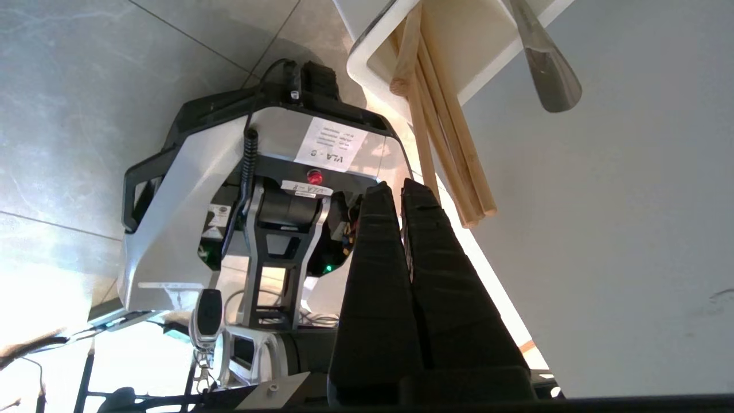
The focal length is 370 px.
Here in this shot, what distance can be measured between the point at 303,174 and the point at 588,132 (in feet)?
1.753

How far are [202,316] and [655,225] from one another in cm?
38.9

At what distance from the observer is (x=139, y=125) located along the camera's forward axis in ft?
2.604

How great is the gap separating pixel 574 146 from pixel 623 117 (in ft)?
0.078

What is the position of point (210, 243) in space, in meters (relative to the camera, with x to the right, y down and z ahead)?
(-0.334, 0.067, 0.792)

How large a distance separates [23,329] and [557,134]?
5.245 feet

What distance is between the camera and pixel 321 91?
68.9 cm

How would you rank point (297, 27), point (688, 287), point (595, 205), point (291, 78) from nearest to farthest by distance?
point (688, 287) < point (595, 205) < point (291, 78) < point (297, 27)

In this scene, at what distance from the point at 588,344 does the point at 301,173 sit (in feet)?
1.840

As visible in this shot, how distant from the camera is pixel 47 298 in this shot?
110.1 centimetres

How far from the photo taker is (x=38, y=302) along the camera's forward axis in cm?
110.4

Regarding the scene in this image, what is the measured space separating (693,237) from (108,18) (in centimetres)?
85.0

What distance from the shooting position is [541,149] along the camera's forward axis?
20.2 cm

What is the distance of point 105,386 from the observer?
140.1 cm

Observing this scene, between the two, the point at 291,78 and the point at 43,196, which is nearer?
the point at 291,78

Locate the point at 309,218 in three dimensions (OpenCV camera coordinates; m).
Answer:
(-0.124, 0.013, 0.803)

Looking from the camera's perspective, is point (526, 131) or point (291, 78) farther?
point (291, 78)

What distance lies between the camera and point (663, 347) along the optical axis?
5.77 inches

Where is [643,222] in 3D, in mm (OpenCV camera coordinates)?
(121, 5, 162)

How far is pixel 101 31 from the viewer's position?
0.659 meters

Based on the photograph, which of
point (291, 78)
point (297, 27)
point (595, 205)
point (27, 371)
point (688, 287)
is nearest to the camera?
point (688, 287)

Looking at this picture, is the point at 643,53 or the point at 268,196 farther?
the point at 268,196

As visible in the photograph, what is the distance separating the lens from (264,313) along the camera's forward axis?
807mm
